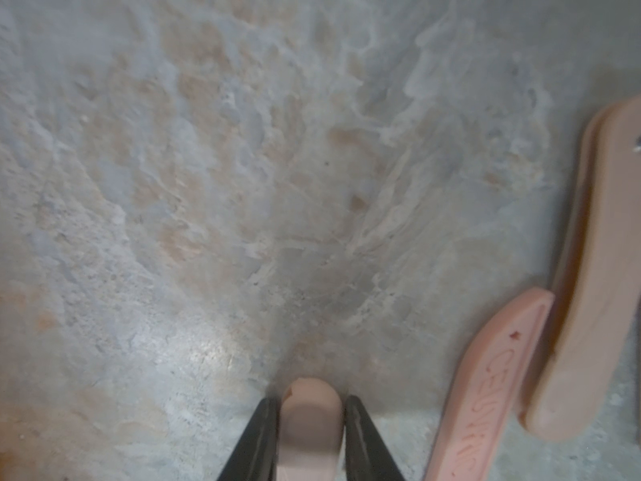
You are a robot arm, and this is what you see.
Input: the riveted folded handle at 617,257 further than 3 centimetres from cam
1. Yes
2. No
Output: 1
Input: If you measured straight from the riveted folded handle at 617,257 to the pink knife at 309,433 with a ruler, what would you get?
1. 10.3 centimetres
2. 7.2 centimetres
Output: 1
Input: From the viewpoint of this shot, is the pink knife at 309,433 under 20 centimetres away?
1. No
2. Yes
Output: 2
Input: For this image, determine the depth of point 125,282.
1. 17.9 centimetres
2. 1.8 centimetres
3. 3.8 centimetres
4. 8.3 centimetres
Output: 4
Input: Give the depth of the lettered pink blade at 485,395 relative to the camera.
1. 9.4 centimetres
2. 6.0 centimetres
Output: 1
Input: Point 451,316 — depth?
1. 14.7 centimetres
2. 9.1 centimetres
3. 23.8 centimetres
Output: 2
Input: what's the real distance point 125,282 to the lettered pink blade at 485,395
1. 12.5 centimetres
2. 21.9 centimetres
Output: 1
